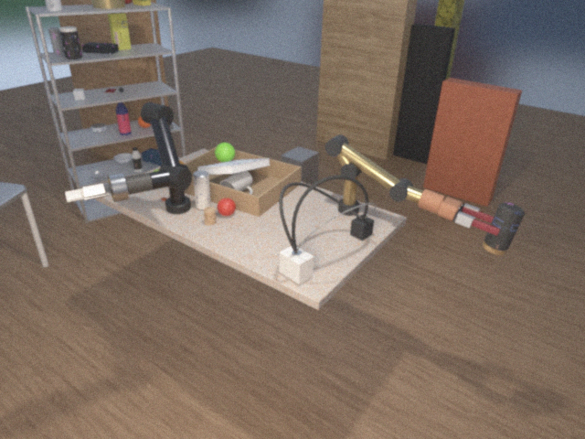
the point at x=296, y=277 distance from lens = 1.29 metres
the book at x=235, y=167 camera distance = 1.65 metres
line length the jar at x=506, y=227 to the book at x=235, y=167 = 0.91 metres
